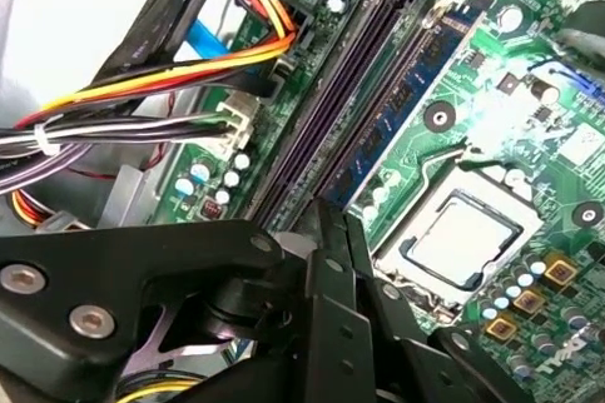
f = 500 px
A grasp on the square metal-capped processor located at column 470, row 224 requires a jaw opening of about 0.05 m.
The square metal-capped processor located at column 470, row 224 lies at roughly 0.20 m from the camera.
